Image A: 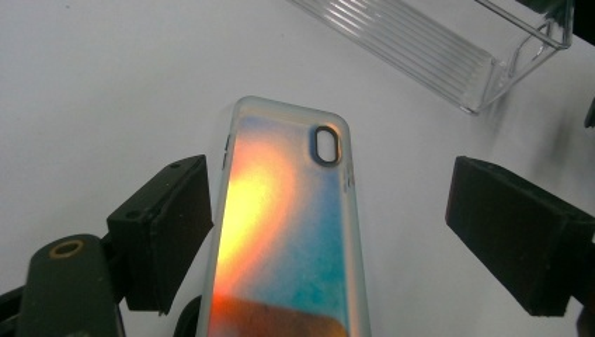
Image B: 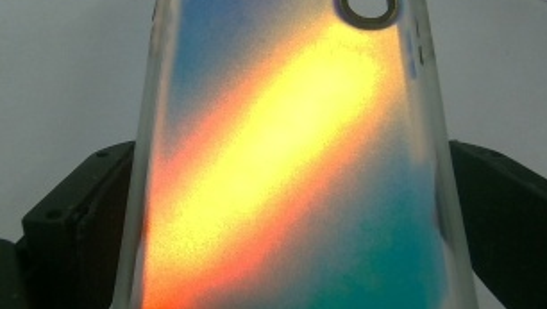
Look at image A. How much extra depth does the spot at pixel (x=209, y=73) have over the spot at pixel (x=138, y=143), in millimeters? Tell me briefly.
About 34 mm.
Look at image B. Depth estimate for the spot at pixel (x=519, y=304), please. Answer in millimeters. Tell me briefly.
Estimated at 81 mm.
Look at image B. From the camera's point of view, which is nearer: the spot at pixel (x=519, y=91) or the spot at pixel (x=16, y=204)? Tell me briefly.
The spot at pixel (x=16, y=204), it seems.
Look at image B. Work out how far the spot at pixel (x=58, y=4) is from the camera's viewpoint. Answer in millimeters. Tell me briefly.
It's roughly 157 mm from the lens.
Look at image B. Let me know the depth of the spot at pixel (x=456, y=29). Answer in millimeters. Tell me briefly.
The depth is 187 mm.
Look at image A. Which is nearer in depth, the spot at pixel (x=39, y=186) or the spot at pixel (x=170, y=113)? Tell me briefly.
Should be the spot at pixel (x=39, y=186).
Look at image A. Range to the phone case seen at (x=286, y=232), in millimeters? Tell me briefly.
That's 165 mm.
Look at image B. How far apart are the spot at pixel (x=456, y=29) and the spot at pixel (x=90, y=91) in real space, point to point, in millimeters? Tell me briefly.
approx 166 mm
